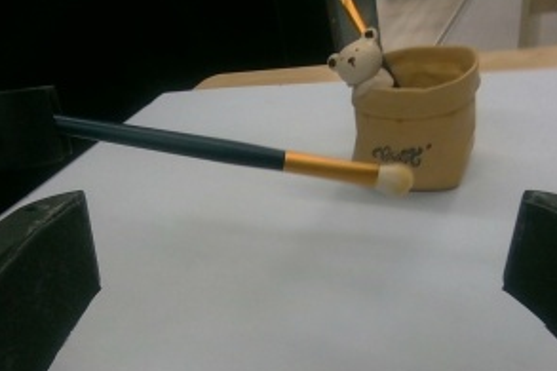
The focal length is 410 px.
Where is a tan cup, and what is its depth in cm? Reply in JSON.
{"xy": [415, 117], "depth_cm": 24.6}
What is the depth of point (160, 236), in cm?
33.1
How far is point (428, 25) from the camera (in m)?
2.45
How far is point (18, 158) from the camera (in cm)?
13.1
